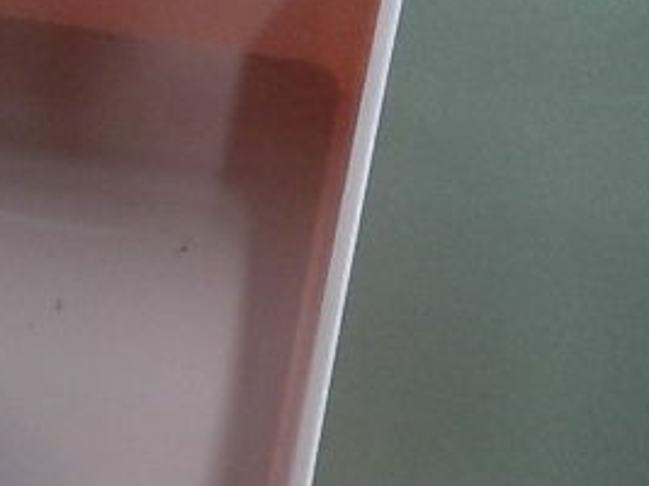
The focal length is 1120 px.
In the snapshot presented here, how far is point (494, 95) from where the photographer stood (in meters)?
0.34

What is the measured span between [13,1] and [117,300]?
0.09m

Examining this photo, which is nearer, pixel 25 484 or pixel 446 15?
pixel 25 484

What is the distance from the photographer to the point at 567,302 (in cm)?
32.7

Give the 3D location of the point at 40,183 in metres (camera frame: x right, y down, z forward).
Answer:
(-0.084, -0.018, 0.329)

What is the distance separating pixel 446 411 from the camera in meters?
0.32

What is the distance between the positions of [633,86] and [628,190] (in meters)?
0.03

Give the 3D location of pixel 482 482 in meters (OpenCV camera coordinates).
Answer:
(0.044, 0.067, 0.315)

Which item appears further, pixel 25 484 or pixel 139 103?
pixel 139 103

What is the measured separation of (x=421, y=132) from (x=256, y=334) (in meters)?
0.08

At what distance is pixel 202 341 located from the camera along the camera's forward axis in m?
0.32

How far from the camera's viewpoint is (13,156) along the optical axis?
330 mm

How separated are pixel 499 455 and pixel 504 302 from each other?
44mm

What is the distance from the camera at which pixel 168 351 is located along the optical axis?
1.046 feet

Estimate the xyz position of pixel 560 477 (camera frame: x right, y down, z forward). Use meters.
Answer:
(0.066, 0.066, 0.316)

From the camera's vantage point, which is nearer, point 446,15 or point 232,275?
point 232,275

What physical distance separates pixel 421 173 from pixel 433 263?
2.7 cm

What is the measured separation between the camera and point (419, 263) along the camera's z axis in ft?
1.08

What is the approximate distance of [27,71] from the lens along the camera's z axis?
1.104ft

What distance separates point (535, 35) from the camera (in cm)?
34.5

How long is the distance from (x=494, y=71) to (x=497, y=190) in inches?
1.41
